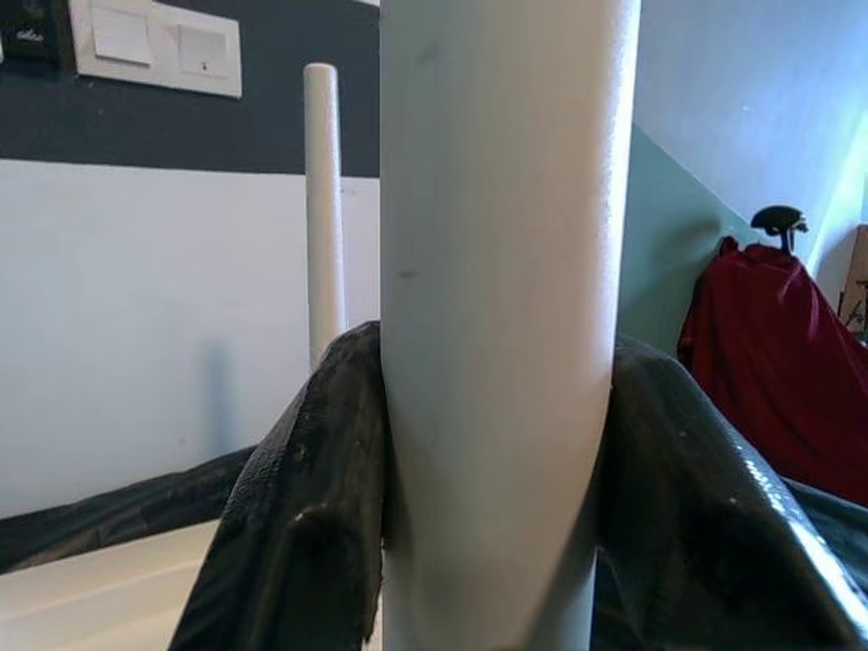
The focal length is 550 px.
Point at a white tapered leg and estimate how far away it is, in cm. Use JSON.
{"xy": [507, 94], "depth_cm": 6.1}
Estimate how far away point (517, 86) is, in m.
0.061
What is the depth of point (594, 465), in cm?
7.2
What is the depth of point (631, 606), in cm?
7.0
